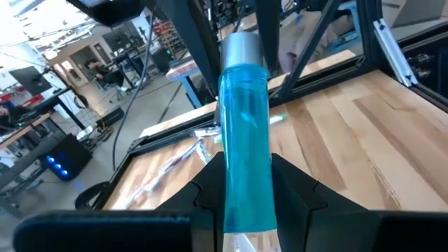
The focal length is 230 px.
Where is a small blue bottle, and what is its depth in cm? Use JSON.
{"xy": [249, 217], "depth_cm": 8.3}
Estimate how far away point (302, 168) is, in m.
0.399
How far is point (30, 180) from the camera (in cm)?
341.9
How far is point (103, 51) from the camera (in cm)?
470.5
